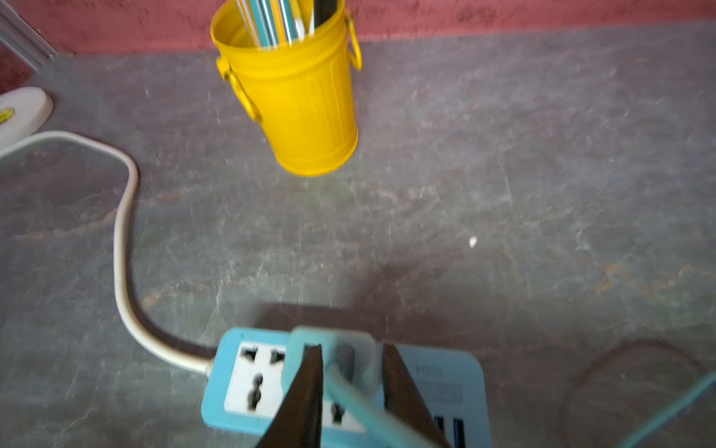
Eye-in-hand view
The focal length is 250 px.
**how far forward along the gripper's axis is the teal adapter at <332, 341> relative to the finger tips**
0.5 inches

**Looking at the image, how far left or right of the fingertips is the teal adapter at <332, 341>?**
left: 0.4 inches

